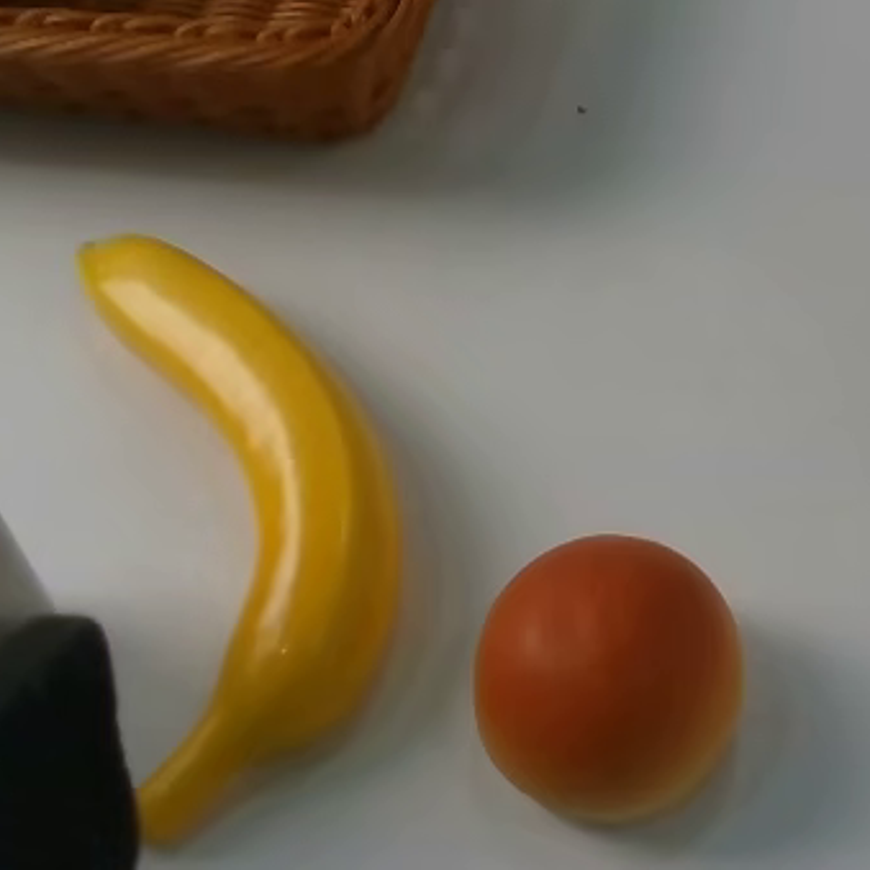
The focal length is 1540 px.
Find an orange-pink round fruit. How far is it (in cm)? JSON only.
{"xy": [606, 673], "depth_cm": 33.3}
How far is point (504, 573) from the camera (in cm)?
41.7
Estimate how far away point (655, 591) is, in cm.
34.4
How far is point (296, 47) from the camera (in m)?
0.484
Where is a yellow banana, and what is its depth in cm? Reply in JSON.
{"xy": [283, 509], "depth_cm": 39.0}
